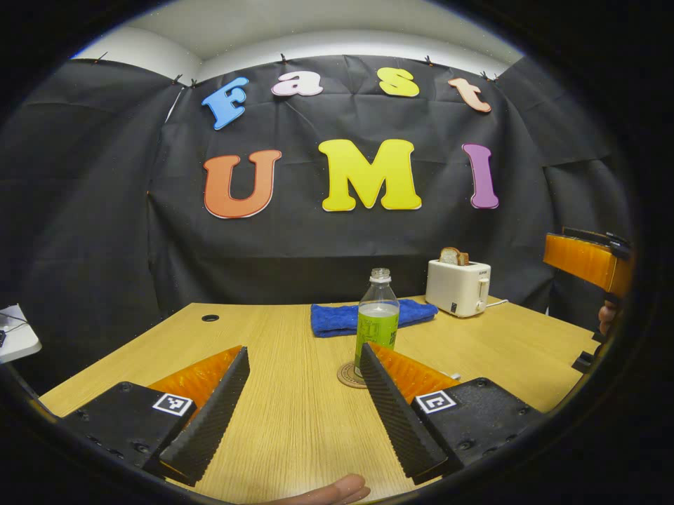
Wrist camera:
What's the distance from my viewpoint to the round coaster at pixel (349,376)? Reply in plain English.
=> Measured from the camera, the round coaster at pixel (349,376) is 29.3 centimetres away.
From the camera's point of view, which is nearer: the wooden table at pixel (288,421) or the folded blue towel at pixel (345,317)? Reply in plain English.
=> Between the wooden table at pixel (288,421) and the folded blue towel at pixel (345,317), the one that comes first in depth is the wooden table.
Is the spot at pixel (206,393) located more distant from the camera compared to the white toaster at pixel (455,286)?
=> no
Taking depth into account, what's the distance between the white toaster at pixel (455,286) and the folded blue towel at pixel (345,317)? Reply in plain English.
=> The direct distance between the white toaster at pixel (455,286) and the folded blue towel at pixel (345,317) works out to 32.4 centimetres.
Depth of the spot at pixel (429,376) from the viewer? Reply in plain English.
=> In camera coordinates, the spot at pixel (429,376) has a depth of 9.7 centimetres.
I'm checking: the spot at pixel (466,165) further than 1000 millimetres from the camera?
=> no
